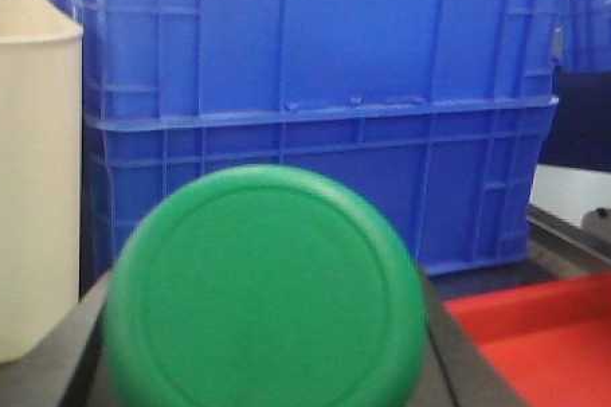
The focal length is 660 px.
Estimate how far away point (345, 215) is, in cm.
8.0
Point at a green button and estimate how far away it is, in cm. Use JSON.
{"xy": [265, 321], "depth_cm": 7.3}
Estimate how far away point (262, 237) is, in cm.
7.9
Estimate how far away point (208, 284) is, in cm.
7.5
